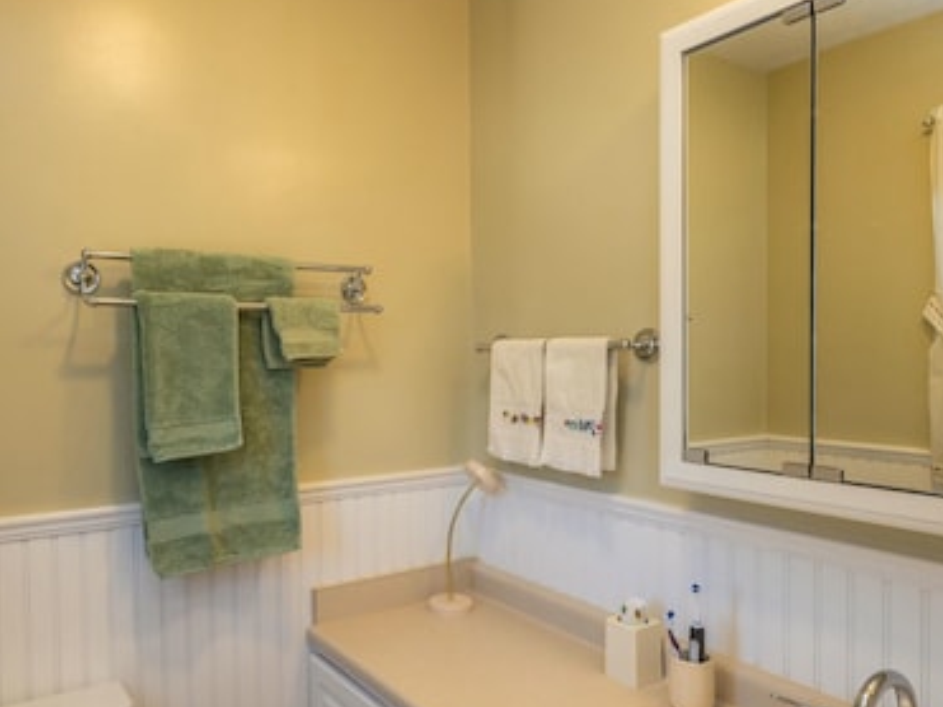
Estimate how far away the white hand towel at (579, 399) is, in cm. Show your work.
Edge pixels: (581, 337), (579, 475)
Physical size across the view ≈ 29.5 cm
Size in the image = √((581 − 579)² + (475 − 337)²) = 138 px
Focal length ≈ 780 px
Distance from the camera = focal length × physical size ÷ size in the image = 780 × 29.5 ÷ 138 = 166.7 cm
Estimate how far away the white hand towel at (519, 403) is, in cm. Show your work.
Edge pixels: (518, 338), (515, 464)
Physical size across the view ≈ 29.7 cm
Size in the image = √((518 − 515)² + (464 − 338)²) = 126 px
Distance from the camera = focal length × physical size ÷ size in the image = 780 × 29.7 ÷ 126 = 183.9 cm
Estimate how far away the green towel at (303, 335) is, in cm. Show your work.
Edge pixels: (266, 327), (342, 327)
Physical size across the view ≈ 16.4 cm
Size in the image = 342 − 266 = 76 px
Distance from the camera = focal length × physical size ÷ size in the image = 780 × 16.4 ÷ 76 = 168.3 cm
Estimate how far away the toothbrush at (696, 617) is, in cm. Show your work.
Edge pixels: (693, 582), (698, 663)
Physical size across the view ≈ 14.6 cm
Size in the image = √((698 − 693)² + (663 − 582)²) = 81 px
Distance from the camera = focal length × physical size ÷ size in the image = 780 × 14.6 ÷ 81 = 140.6 cm
